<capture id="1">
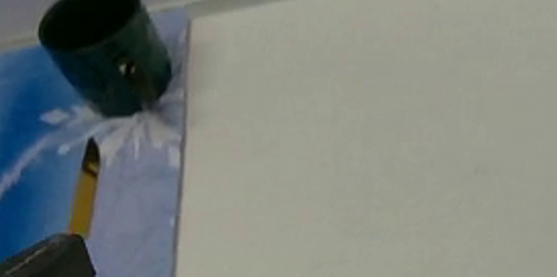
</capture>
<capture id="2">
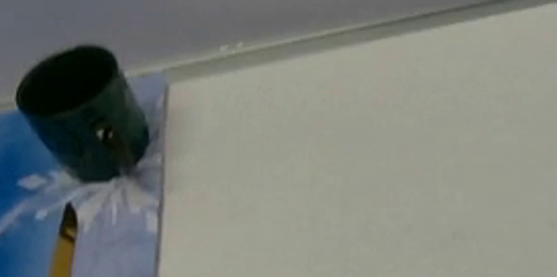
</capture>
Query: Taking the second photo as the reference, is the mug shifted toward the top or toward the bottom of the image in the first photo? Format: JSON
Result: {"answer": "toward the top"}
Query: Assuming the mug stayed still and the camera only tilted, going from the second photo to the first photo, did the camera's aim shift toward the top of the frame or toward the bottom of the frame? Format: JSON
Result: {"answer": "toward the bottom of the frame"}
